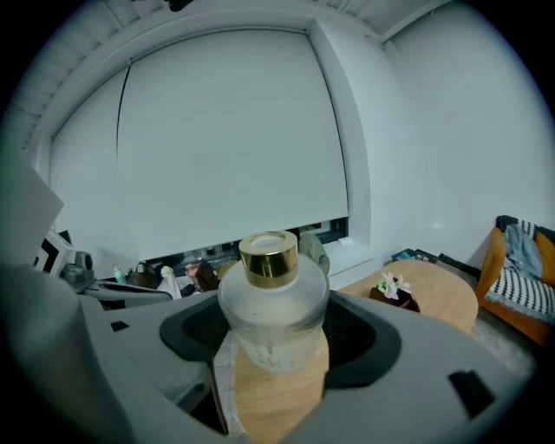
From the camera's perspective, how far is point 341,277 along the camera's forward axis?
2.868 ft

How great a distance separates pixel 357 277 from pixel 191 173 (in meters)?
1.41

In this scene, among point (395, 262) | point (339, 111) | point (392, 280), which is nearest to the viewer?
point (392, 280)

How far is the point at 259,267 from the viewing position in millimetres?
69

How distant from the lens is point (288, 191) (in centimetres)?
85.5

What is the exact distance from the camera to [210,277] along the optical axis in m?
0.69

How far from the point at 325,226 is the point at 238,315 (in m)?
1.36

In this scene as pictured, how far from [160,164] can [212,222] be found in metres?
0.52

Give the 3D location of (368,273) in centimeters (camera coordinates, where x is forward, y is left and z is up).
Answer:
(93.9, -76.2, -42.7)

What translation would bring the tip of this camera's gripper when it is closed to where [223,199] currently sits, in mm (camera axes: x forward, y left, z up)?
(668, 330, 202)

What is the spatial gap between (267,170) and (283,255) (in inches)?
32.00

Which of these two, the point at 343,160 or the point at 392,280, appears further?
the point at 343,160

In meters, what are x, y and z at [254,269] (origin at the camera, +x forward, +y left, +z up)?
(0.071, 0.013, -0.026)

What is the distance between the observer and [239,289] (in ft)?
0.26

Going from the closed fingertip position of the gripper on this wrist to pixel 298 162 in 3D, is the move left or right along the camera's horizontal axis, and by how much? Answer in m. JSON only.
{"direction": "right", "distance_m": 0.149}

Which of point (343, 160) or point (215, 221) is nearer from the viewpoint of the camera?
point (215, 221)

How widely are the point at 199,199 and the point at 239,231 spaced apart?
12.98 inches

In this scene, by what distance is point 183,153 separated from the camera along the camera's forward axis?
0.66 meters

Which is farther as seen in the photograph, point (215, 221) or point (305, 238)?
point (305, 238)

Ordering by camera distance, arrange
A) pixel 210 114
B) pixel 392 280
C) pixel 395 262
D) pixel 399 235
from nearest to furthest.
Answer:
pixel 392 280, pixel 395 262, pixel 210 114, pixel 399 235

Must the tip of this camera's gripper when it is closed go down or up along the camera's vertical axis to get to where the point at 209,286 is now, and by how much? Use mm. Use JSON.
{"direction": "down", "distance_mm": 312}

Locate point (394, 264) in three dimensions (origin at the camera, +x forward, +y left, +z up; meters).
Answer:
(0.564, -0.640, -0.226)

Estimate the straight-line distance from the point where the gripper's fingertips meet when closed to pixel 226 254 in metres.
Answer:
1.11

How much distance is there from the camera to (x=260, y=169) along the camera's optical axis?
0.79m

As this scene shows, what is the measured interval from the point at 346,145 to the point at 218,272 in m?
1.30

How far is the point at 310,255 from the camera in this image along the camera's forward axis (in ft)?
2.45

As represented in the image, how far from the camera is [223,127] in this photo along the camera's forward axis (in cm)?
68.0
